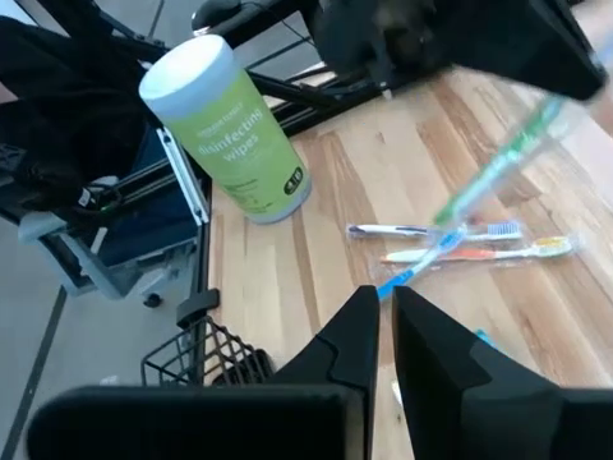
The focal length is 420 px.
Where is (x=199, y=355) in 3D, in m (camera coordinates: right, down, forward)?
(-0.118, 0.141, 0.478)

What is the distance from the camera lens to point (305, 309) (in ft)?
1.490

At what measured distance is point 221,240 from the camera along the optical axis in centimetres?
58.7

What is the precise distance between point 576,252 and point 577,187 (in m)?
0.078

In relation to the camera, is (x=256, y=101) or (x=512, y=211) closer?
(x=512, y=211)

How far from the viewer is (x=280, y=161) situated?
0.518m

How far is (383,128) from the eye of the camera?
0.578 m

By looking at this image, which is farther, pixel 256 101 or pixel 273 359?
pixel 256 101

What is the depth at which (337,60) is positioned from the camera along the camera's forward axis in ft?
0.494

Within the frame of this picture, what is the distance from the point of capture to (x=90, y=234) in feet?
2.513

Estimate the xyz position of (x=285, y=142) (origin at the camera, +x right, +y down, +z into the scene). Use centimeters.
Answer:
(-2.5, -10.9, 52.1)

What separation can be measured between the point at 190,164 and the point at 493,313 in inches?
19.19

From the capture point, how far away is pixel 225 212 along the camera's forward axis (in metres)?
0.622

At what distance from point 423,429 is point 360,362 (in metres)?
0.024

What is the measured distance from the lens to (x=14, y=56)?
3.332 ft

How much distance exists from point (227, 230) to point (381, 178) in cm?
22.7

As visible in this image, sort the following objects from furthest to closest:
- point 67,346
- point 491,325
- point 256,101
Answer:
point 67,346
point 256,101
point 491,325

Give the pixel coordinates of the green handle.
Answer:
(487, 179)
